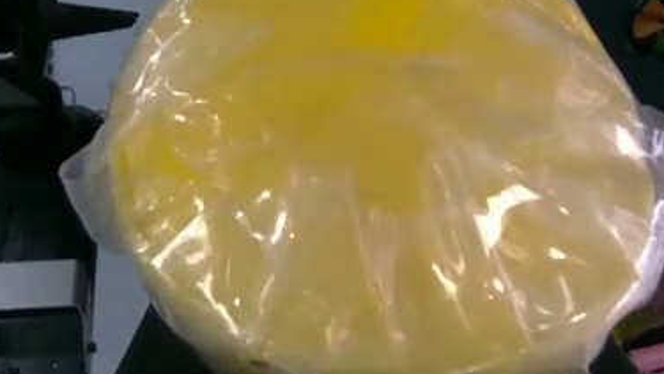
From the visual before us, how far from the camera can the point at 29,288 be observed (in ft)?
1.648

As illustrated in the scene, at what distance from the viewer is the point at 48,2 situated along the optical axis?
459 mm

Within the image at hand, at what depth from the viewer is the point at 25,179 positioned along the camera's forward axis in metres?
0.569

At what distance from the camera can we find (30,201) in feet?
1.824

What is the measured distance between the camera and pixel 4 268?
20.07 inches

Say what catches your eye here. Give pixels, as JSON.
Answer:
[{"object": "yellow plastic-wrapped lid", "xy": [383, 167]}]

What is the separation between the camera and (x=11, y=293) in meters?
0.497

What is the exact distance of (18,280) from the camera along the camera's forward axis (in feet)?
1.655

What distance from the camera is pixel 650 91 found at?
42.0cm
